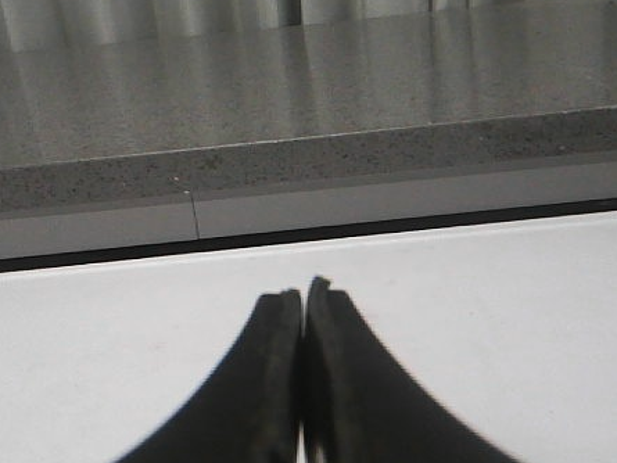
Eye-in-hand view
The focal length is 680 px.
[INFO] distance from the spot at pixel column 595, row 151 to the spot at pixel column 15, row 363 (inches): 18.8
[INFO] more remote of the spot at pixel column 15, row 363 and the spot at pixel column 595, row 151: spot at pixel column 595, row 151
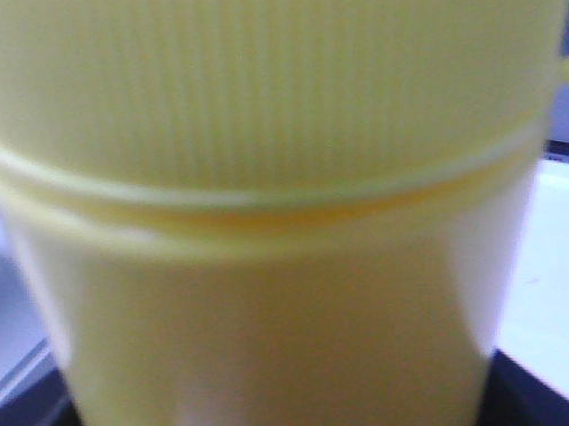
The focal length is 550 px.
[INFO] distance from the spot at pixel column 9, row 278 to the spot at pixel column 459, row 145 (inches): 7.2
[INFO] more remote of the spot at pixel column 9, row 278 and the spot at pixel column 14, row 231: spot at pixel column 9, row 278
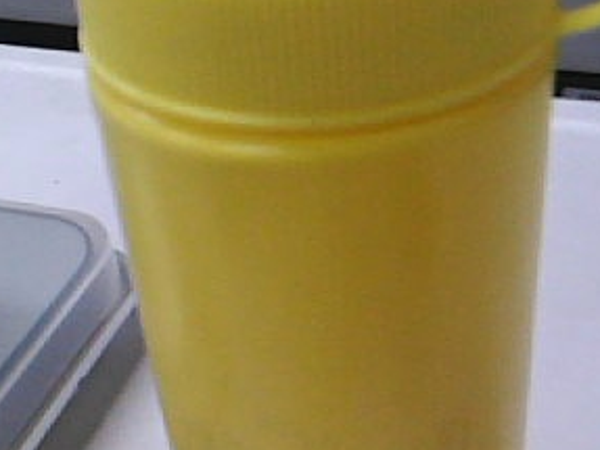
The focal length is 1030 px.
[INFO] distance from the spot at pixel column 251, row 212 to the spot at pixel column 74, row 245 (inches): 6.8
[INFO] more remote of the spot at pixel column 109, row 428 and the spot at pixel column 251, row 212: spot at pixel column 109, row 428
